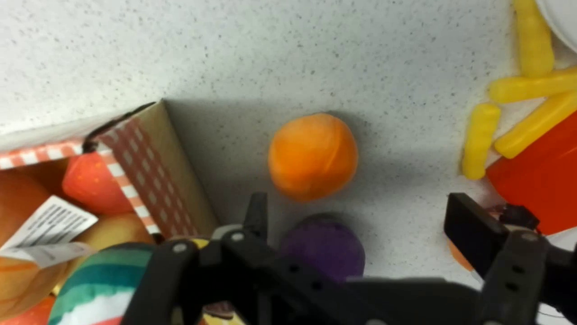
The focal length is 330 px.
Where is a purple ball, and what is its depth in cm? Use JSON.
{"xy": [327, 248], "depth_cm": 22.6}
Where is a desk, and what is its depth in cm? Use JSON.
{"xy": [203, 59], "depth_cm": 20.0}
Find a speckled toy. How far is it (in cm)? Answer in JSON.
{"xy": [92, 183], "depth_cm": 18.1}
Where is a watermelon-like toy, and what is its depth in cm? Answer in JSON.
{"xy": [101, 276], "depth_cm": 14.1}
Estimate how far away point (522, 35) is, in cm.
17.8
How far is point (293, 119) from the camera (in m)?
0.219
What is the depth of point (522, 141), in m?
0.207
